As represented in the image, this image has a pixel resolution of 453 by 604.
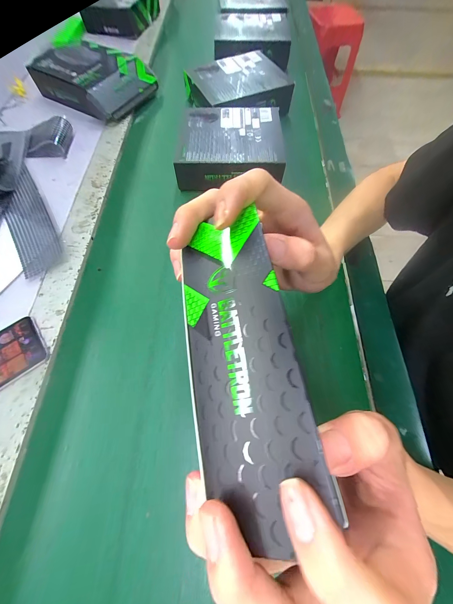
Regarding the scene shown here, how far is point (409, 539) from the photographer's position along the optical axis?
90 millimetres

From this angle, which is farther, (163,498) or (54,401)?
(54,401)

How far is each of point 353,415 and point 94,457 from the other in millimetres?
285

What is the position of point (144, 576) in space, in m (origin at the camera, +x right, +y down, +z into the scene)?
(-0.078, 0.262, 0.216)

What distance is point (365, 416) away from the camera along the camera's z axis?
10.2 centimetres

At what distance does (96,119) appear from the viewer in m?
0.48

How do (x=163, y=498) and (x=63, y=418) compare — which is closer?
(x=163, y=498)

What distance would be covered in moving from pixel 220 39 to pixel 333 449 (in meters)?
0.80

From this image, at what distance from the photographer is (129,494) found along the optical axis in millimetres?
239

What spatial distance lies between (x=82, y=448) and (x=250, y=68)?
2.420ft

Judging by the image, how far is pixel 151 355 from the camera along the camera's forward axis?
301mm

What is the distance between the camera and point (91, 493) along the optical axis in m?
0.24

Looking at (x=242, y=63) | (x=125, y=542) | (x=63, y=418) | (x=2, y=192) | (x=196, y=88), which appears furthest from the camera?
(x=242, y=63)

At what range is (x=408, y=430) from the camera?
26.2 cm

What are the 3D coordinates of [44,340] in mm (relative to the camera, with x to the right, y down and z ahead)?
(-242, 51, 301)

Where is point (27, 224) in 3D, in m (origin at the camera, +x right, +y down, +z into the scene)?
(-0.328, -0.128, 0.373)

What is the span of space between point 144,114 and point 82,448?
649 mm

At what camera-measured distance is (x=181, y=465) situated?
243mm

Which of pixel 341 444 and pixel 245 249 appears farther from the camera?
pixel 245 249

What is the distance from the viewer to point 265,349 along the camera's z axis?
0.10 m

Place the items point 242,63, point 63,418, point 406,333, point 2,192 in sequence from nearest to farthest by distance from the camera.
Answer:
point 63,418 → point 406,333 → point 2,192 → point 242,63

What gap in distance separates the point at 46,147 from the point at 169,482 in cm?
58.0

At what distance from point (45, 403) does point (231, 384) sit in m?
0.29
